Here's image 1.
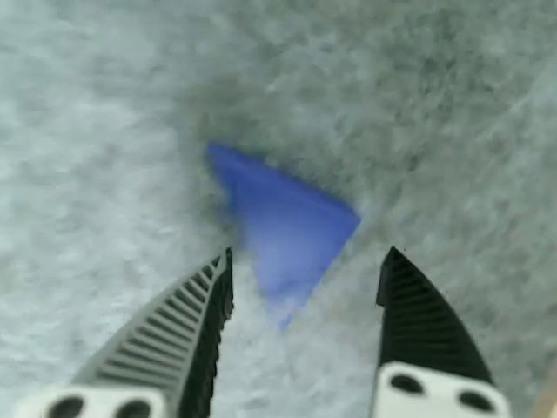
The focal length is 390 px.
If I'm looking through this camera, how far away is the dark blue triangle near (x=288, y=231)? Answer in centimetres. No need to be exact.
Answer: 12 centimeters
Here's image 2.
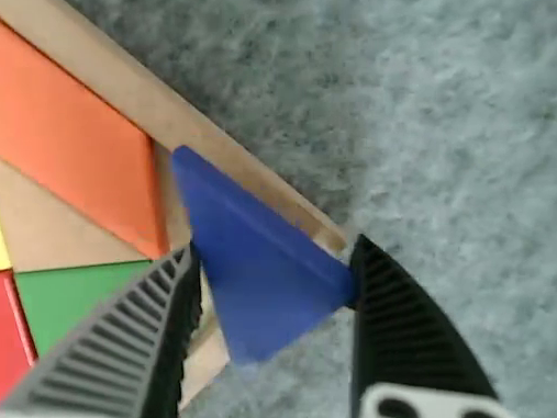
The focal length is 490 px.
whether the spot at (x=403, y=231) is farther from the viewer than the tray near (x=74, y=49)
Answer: Yes
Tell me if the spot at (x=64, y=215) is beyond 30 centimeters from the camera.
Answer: No
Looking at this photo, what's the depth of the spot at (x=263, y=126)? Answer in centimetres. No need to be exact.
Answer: 14 centimeters
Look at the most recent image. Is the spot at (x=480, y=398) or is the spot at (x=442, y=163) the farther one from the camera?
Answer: The spot at (x=442, y=163)
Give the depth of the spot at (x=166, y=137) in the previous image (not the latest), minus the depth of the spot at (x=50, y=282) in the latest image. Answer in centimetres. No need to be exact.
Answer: -3 centimeters
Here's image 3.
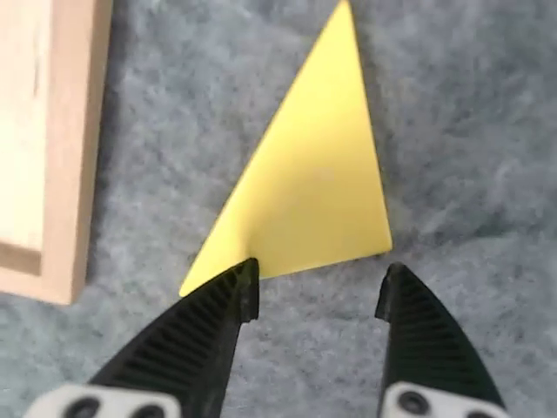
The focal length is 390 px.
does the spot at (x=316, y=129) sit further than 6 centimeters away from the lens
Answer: Yes
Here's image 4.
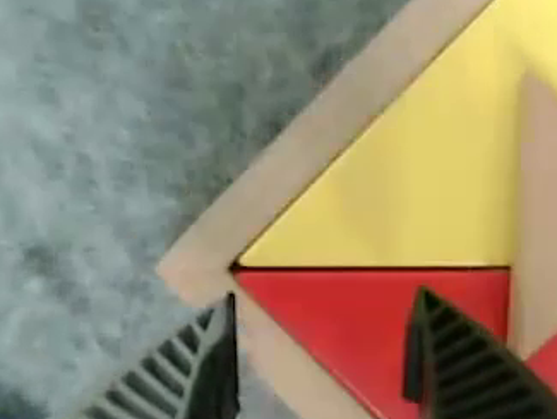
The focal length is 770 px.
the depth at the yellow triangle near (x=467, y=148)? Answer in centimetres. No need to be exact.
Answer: 15 centimeters
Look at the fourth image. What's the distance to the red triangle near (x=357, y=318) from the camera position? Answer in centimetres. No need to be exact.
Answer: 15 centimeters
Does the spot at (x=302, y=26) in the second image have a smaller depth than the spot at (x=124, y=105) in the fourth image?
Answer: Yes
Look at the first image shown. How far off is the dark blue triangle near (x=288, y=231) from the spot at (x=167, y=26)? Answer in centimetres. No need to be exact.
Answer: 7 centimeters
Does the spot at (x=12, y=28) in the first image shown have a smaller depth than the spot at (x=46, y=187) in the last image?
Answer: Yes
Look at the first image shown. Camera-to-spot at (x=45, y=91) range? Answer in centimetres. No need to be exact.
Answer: 10 centimeters
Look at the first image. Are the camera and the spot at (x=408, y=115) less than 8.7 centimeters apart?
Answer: No
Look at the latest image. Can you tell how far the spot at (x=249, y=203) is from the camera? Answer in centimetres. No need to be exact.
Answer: 15 centimeters
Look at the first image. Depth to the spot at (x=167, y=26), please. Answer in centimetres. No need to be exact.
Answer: 10 centimeters
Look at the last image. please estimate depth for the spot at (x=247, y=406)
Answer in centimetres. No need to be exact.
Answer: 16 centimeters
